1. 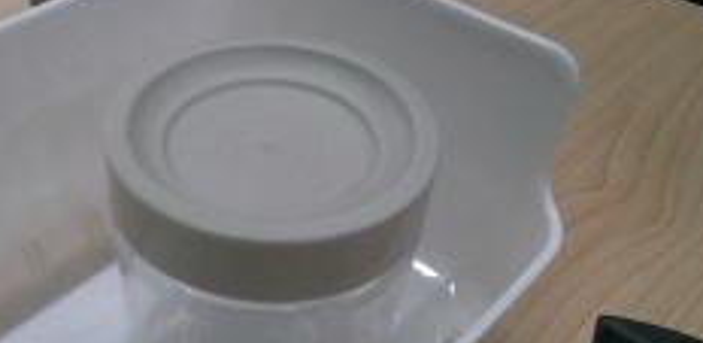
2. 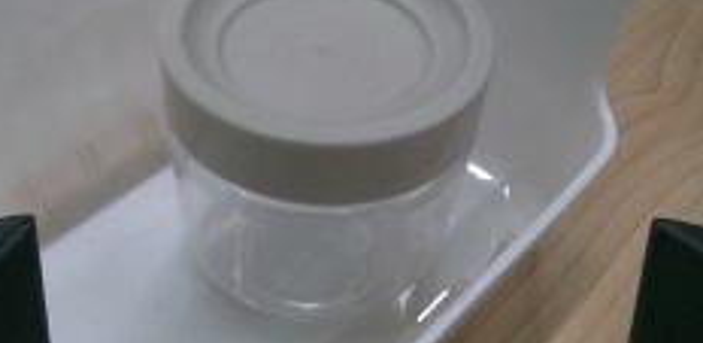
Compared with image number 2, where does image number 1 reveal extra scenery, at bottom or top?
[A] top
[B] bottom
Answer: [A] top
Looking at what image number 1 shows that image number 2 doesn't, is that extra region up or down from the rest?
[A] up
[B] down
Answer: [A] up
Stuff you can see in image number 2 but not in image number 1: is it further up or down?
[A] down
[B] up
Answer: [A] down
